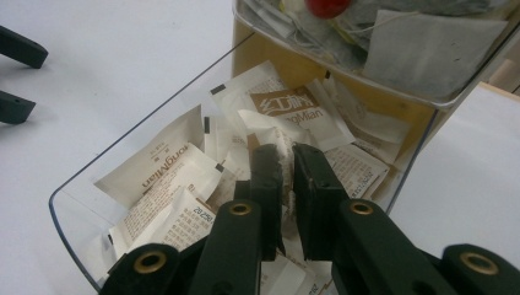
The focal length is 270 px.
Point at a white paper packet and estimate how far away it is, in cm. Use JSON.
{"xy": [130, 180], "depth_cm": 14.2}
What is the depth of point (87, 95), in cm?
24.6
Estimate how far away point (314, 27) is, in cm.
11.5
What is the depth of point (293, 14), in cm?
11.8
